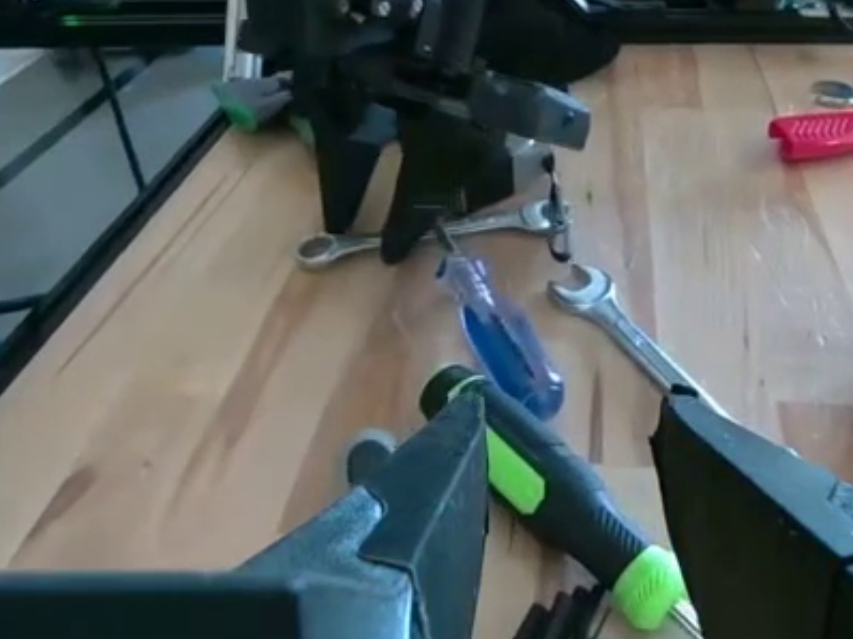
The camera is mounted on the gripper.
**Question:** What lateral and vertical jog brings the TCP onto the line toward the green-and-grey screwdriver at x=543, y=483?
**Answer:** 0.1 centimetres left, 7.2 centimetres down

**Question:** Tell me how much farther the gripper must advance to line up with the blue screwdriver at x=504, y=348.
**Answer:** 15.7 centimetres

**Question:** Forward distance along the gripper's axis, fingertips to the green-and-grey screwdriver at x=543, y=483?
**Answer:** 8.6 centimetres

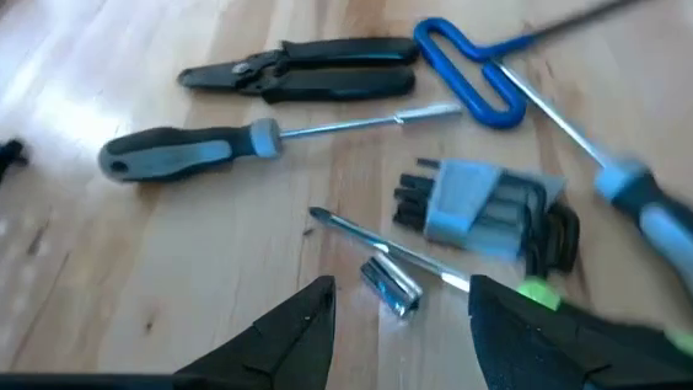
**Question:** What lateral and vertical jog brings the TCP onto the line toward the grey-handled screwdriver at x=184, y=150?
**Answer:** 11.0 centimetres left, 2.0 centimetres up

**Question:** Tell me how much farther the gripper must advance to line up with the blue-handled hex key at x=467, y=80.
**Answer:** 14.9 centimetres

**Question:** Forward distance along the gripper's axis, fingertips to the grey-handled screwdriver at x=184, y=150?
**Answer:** 11.5 centimetres

